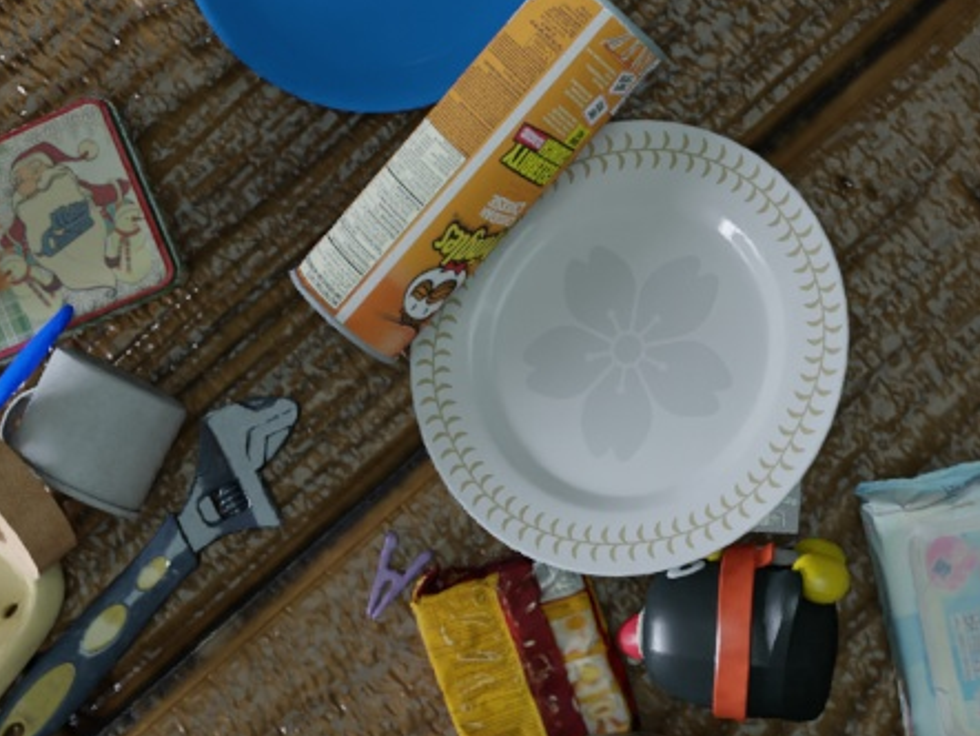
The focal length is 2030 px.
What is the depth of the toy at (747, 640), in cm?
107.7
